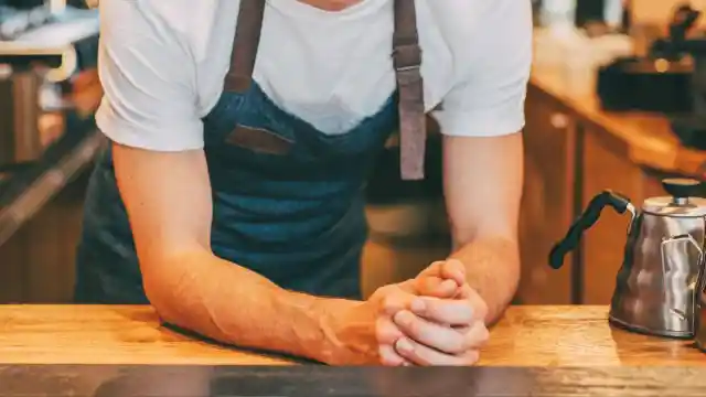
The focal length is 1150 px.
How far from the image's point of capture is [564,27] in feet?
12.8

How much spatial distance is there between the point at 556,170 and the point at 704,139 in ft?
3.37

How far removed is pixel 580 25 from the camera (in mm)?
4105

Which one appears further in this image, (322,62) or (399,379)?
(322,62)

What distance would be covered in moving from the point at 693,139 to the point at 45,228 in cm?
146

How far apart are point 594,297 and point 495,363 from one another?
1.52 metres

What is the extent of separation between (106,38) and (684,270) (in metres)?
0.69

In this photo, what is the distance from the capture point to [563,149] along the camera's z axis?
2996mm

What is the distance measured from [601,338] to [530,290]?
2.31 m

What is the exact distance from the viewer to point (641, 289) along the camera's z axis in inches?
48.4

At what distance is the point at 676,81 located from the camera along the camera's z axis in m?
2.53

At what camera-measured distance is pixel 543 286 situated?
329 cm

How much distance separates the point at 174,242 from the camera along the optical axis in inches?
51.1

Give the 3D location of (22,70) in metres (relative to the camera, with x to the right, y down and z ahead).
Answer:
(-0.72, -0.28, 2.49)

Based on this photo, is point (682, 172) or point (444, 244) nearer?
point (682, 172)

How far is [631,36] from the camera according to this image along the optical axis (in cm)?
326

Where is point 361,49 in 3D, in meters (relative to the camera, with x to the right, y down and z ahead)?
(0.01, -0.18, 1.40)

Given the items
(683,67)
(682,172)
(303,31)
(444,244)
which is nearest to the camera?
(303,31)

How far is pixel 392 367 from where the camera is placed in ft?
3.29

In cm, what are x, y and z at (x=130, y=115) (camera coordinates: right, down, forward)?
(-25, -10, 131)

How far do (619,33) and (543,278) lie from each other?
0.87 meters

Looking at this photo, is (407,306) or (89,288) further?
(89,288)

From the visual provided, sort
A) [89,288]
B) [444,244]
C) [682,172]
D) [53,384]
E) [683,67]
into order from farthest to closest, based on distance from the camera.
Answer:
[444,244] → [683,67] → [682,172] → [89,288] → [53,384]
